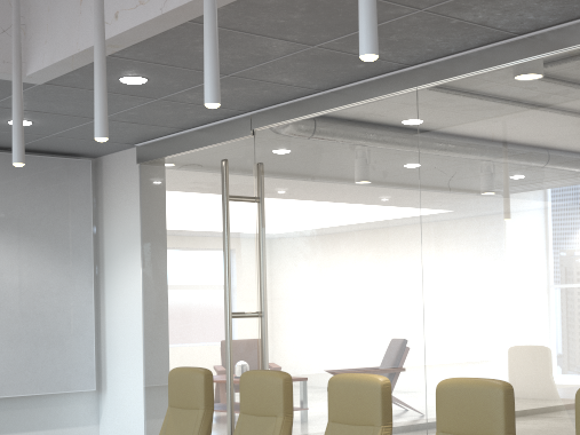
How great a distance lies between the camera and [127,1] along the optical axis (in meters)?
6.38

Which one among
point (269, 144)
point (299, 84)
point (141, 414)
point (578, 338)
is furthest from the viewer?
point (141, 414)

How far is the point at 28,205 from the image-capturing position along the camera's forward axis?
10612 millimetres

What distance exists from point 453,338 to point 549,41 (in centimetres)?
211

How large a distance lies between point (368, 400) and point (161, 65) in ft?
10.7

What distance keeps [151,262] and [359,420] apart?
546 centimetres

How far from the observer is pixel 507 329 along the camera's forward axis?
665 centimetres

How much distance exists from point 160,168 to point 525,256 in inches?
183

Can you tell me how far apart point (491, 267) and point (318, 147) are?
2.08 meters

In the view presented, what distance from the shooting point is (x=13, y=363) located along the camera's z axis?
10.3 metres

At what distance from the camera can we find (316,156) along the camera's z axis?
830 cm

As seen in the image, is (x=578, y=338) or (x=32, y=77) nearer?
(x=578, y=338)

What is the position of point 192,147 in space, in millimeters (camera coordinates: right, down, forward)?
(-912, -658, 9708)

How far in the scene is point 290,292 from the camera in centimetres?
850

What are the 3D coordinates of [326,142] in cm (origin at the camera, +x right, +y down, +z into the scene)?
(30, -60, 821)

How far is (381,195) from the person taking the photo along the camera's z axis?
767 centimetres

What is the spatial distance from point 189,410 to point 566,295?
249 centimetres

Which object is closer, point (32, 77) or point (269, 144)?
point (32, 77)

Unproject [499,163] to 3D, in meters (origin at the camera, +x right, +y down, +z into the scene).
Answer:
(1.41, -0.36, 6.78)

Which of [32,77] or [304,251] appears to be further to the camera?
[304,251]

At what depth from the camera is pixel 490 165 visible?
22.4 feet

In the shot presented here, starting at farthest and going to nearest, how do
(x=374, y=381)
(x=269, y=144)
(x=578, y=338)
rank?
(x=269, y=144) > (x=578, y=338) > (x=374, y=381)

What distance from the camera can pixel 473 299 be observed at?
690 centimetres
